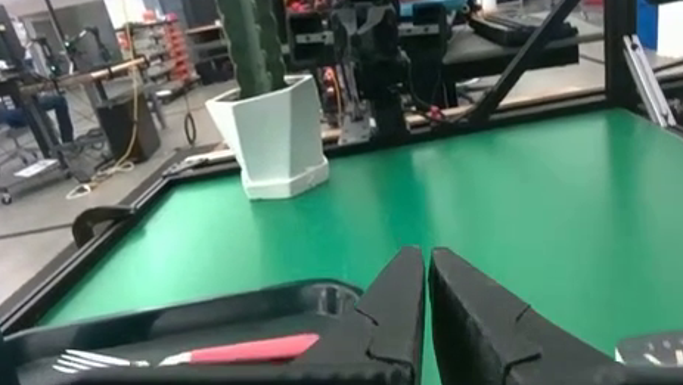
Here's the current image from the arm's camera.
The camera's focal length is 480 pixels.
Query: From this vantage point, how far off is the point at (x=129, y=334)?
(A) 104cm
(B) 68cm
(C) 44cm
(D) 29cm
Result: (C) 44cm
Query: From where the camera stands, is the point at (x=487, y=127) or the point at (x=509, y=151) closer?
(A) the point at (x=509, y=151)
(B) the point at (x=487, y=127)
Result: (A) the point at (x=509, y=151)
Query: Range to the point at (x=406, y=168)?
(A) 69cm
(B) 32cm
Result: (A) 69cm
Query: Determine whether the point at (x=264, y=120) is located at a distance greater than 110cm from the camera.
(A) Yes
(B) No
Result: (B) No
